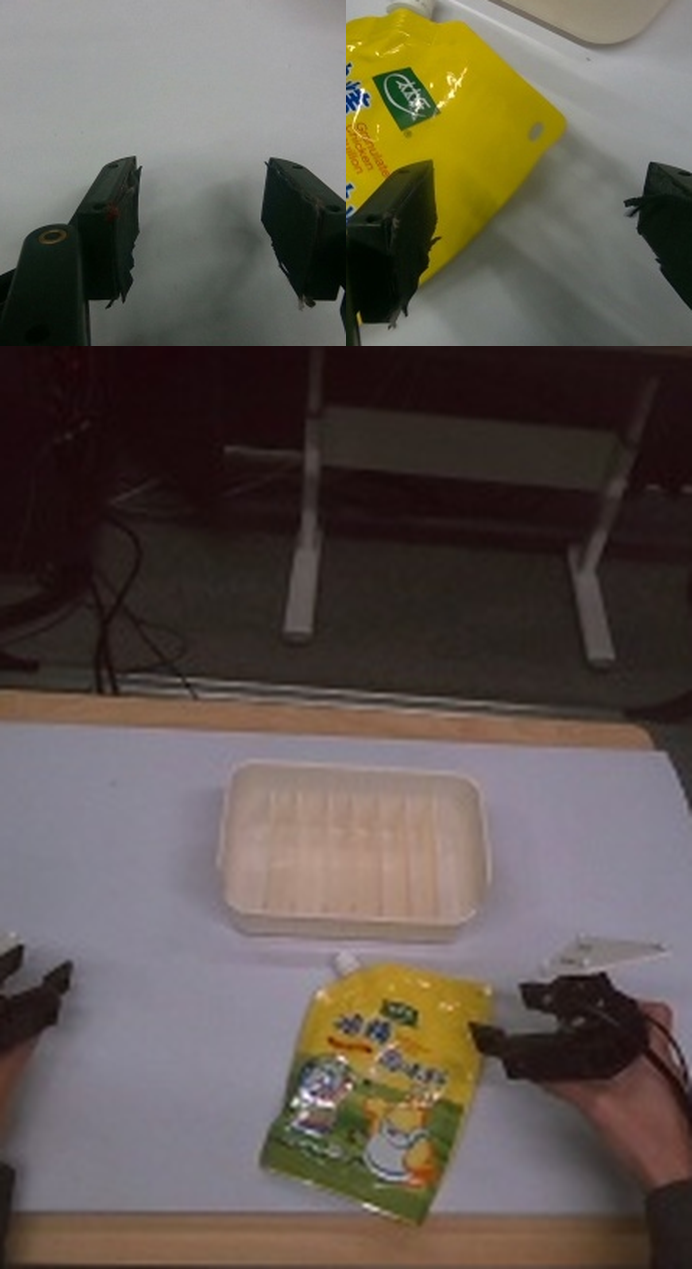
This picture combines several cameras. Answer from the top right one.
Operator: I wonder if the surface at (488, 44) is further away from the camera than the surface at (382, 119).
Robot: yes
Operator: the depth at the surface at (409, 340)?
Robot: 0.125 m
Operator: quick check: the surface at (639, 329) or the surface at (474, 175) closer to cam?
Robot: the surface at (639, 329)
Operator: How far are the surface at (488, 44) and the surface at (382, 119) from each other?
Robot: 0.071 m
